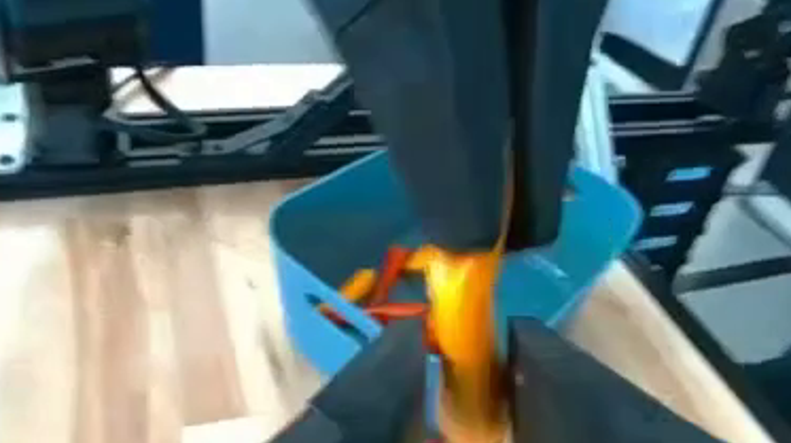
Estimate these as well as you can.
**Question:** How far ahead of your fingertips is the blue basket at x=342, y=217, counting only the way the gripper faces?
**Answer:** About 29.0cm.

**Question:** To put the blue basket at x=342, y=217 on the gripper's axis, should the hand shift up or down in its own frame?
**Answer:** Down.

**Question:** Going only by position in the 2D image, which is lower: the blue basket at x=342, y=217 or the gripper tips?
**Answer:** The gripper tips.

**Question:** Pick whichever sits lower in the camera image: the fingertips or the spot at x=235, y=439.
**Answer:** The spot at x=235, y=439.

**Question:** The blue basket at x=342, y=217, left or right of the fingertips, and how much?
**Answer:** 5.1cm left.

